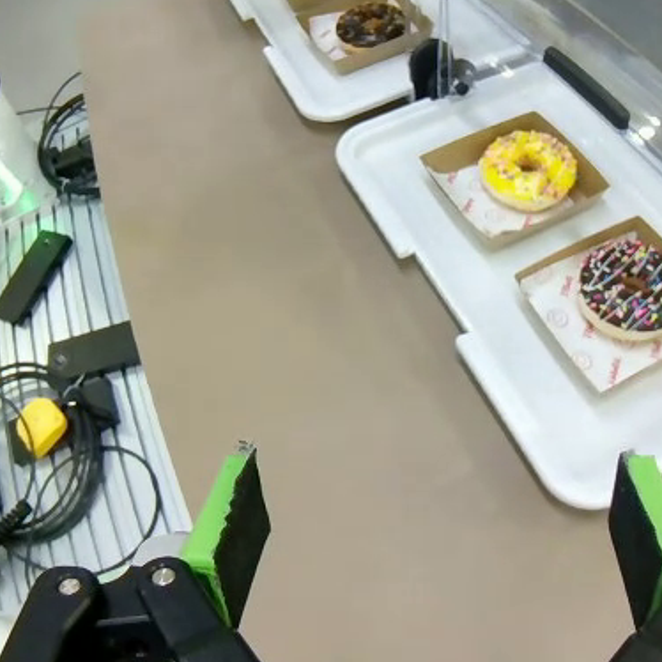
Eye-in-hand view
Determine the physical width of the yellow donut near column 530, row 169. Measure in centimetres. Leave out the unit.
9.2

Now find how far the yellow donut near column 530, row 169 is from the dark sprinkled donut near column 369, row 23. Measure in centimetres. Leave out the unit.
32.0

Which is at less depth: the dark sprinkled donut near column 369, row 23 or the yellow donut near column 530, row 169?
yellow donut

